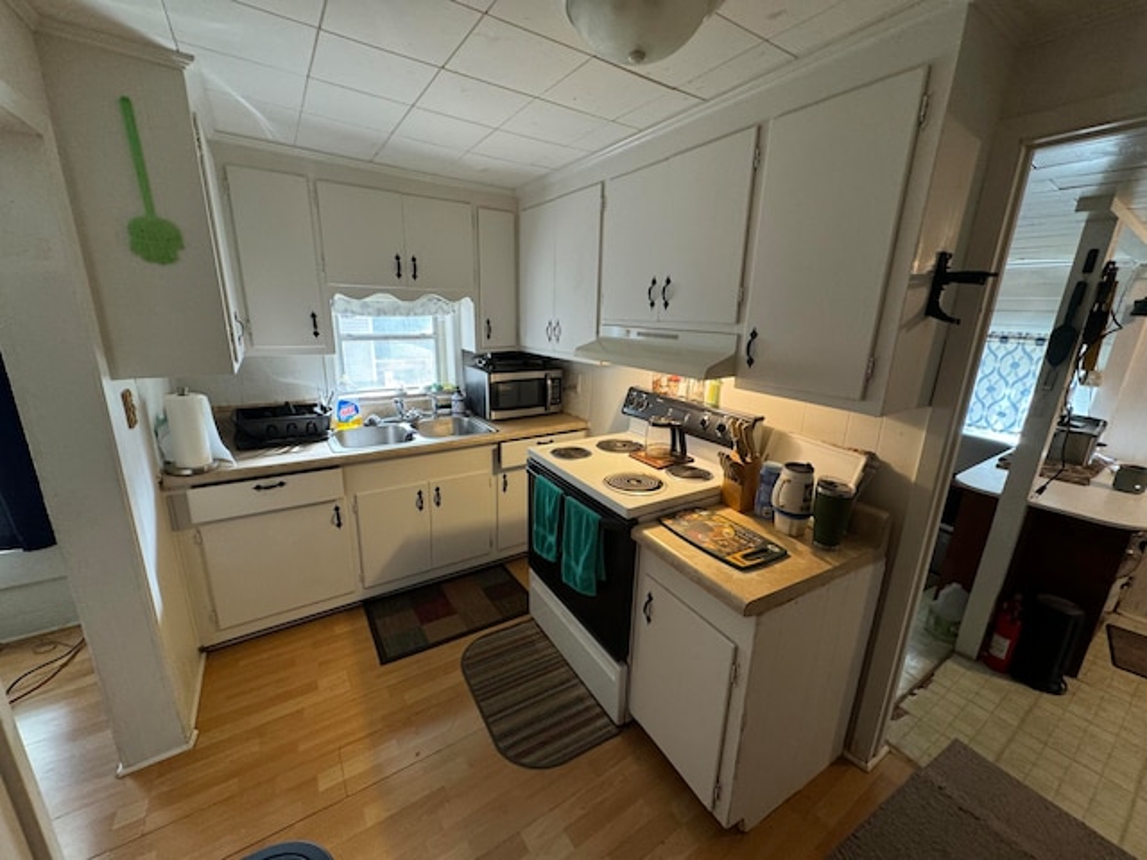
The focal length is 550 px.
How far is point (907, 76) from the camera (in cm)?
132.2
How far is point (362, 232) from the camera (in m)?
2.44
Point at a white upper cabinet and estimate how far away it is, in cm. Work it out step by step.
Position in the image: (834, 249)
Endpoints: (816, 400), (859, 88)
Size in the image = √((859 − 816)² + (400 − 88)²) = 315 px
Actual size ≈ 84.7 cm
Distance from the camera = focal length × actual size ÷ size in the image = 550 × 84.7 ÷ 315 = 147.9 cm
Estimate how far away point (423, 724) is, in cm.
192.3
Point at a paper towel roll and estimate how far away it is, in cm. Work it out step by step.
Position in the image: (189, 430)
Endpoints: (185, 393), (194, 468)
Size in the image = √((194 − 185)² + (468 − 393)²) = 76 px
Actual size ≈ 27.2 cm
Distance from the camera = focal length × actual size ÷ size in the image = 550 × 27.2 ÷ 76 = 196.8 cm
